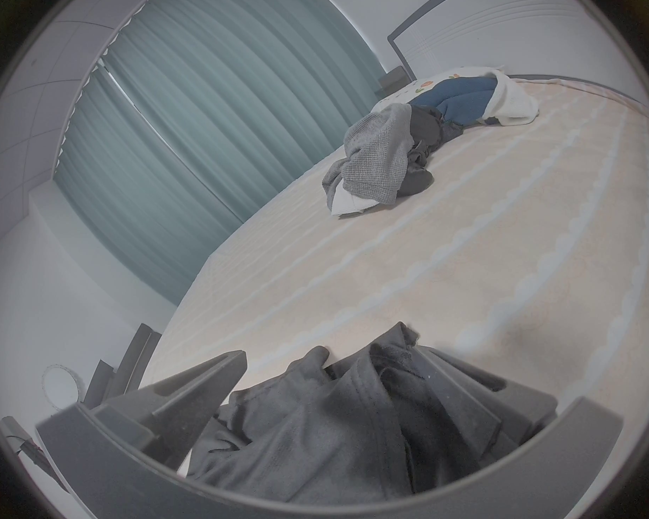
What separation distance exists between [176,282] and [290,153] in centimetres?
193.3

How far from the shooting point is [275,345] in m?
0.208

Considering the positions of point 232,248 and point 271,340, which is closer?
point 271,340

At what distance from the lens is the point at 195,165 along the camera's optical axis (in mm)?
1202

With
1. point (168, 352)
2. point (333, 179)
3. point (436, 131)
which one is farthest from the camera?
point (168, 352)

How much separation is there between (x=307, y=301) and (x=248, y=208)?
4.914 ft

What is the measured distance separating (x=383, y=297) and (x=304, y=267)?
152 mm

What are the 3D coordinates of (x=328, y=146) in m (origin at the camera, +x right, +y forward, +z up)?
(0.032, 1.306, 0.891)

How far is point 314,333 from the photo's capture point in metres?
0.187

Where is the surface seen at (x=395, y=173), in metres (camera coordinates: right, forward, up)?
(0.096, 0.226, 0.116)

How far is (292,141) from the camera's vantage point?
4.091 ft

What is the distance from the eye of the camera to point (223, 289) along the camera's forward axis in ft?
1.609

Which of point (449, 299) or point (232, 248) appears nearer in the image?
point (449, 299)

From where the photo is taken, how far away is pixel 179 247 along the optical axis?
5.150 ft

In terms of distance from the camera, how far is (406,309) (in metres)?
0.144

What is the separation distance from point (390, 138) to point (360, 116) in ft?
4.554

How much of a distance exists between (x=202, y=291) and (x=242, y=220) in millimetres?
1027

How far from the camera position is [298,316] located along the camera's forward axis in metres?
0.221

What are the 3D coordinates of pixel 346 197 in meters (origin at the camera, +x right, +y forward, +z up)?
(0.036, 0.291, 0.102)

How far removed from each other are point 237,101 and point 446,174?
60.22 inches

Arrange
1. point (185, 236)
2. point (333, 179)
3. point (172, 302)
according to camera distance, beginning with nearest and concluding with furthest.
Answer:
1. point (333, 179)
2. point (185, 236)
3. point (172, 302)

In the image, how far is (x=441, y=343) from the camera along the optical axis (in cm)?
10.9

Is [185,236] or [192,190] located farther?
[185,236]
